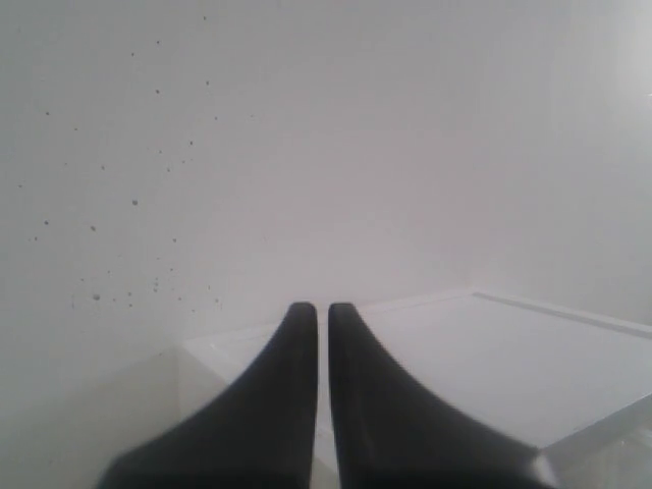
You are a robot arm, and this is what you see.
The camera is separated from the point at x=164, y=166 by 344 mm.
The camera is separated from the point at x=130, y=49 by 328 mm.
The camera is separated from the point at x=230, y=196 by 371 mm.
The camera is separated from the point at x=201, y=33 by 350 mm.
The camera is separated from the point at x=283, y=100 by 388 mm.
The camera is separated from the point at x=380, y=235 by 450 mm.
